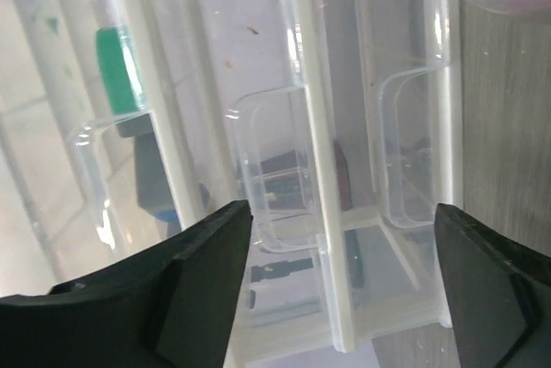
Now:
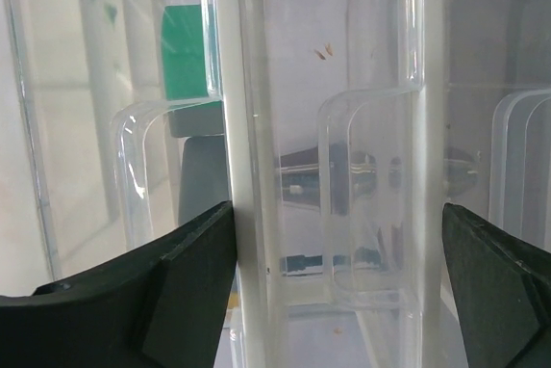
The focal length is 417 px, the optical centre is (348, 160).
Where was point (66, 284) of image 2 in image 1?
on the gripper
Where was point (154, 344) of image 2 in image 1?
on the gripper
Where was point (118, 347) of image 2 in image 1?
on the gripper
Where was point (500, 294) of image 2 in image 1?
on the gripper
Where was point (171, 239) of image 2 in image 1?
on the gripper
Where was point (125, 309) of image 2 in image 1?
on the gripper
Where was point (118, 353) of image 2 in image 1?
on the gripper
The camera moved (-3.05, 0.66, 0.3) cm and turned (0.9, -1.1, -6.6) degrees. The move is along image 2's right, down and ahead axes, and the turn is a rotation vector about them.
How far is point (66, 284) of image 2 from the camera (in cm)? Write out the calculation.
Same point in image 1: it moves with the camera, so can't triangulate
Depth by eye ≈ 7.7 cm
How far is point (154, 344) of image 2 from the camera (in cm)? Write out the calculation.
Same point in image 1: it moves with the camera, so can't triangulate
Depth by eye ≈ 8.2 cm
